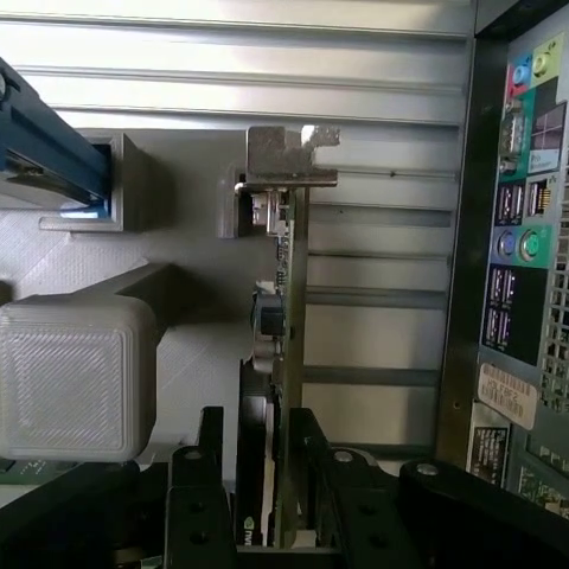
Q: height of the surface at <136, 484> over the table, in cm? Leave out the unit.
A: 12.6
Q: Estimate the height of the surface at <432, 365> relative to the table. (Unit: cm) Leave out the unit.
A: 0.0
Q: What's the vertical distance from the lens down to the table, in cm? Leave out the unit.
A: 22.2
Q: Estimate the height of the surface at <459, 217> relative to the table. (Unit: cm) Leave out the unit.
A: 1.9
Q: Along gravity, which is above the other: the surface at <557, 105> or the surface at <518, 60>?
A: surface at <557, 105>
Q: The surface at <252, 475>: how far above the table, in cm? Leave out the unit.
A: 7.6
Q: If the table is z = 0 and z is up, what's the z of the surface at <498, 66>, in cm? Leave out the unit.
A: 2.1
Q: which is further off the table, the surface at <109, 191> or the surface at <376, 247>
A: surface at <109, 191>
